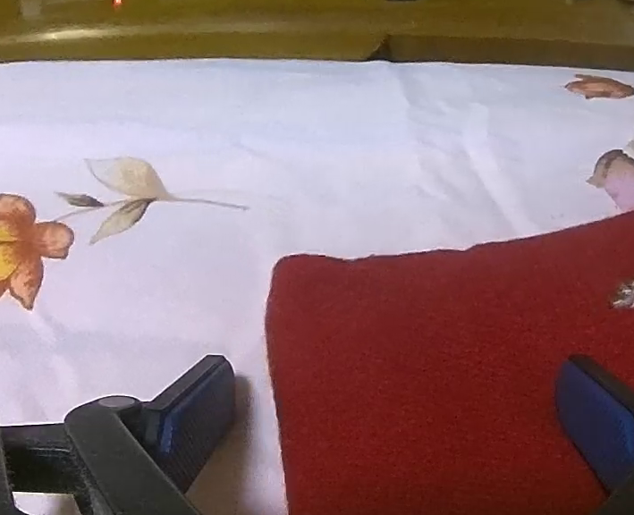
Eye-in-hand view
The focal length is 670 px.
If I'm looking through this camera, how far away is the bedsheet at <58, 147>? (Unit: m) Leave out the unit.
0.244
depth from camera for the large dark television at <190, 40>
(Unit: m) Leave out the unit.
No large dark television in view.
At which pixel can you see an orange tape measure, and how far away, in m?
Orange tape measure not visible.
